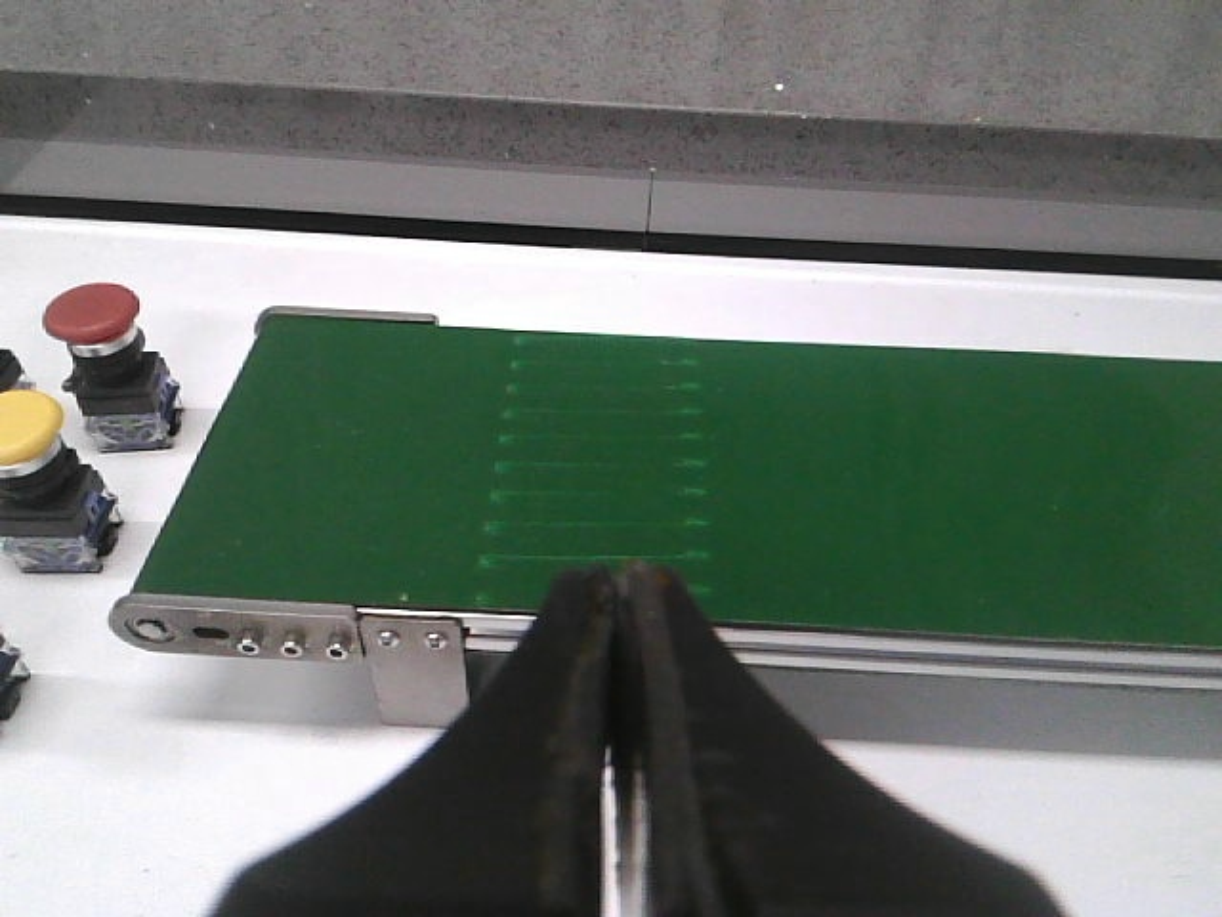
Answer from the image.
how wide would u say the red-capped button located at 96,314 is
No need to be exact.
Probably around 37 mm.
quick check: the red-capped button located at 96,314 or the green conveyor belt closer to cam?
It's the green conveyor belt.
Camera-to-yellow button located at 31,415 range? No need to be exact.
It's 352 mm away.
